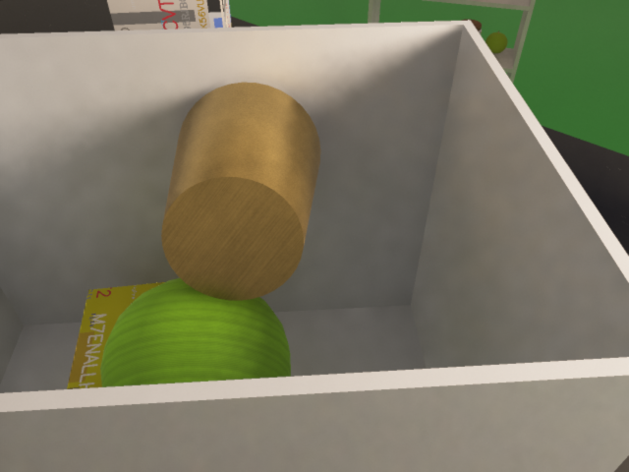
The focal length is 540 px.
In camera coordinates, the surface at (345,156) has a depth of 31.6cm.
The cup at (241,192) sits 19.8cm from the camera.
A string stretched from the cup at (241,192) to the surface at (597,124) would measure 217.5cm.
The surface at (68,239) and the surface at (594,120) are 214.7cm apart.
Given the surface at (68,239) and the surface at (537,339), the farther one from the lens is the surface at (68,239).
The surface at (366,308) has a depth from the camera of 41.3cm.
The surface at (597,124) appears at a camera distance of 203.7cm.
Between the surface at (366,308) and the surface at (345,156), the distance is 14.2cm.
